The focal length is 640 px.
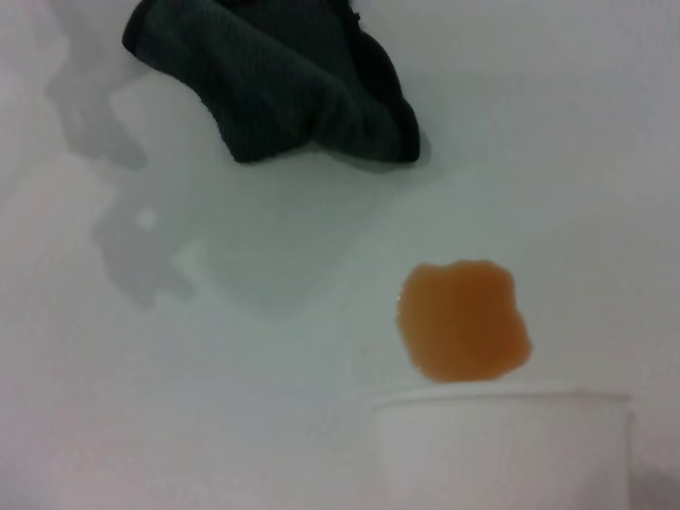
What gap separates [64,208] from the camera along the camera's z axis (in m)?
0.27

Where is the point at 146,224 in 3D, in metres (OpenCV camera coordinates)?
(-0.083, -0.013, 0.266)

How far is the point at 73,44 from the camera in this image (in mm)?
313

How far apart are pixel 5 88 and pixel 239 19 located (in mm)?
126

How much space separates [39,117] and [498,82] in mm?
206

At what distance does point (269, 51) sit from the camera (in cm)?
24.8

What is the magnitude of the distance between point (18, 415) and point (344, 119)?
0.534ft

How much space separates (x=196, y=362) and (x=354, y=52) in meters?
0.14

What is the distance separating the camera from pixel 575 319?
23.0cm

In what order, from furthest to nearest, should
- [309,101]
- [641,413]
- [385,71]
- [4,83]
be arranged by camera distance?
[4,83]
[385,71]
[309,101]
[641,413]

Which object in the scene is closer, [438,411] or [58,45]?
[438,411]

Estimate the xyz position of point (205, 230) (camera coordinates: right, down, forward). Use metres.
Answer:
(-0.058, -0.011, 0.262)

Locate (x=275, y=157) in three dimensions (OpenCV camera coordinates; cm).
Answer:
(-3.0, -4.2, 27.2)

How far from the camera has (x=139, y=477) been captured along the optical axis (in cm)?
22.3

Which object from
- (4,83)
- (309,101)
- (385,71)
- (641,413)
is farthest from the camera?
(4,83)

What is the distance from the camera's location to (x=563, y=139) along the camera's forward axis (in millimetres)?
261

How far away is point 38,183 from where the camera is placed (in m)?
0.28

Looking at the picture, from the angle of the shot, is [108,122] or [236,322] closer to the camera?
[236,322]

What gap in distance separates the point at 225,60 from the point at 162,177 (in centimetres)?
5.6

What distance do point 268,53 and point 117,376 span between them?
13.4 centimetres

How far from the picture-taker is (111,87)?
299 millimetres

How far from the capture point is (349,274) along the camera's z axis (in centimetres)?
24.6
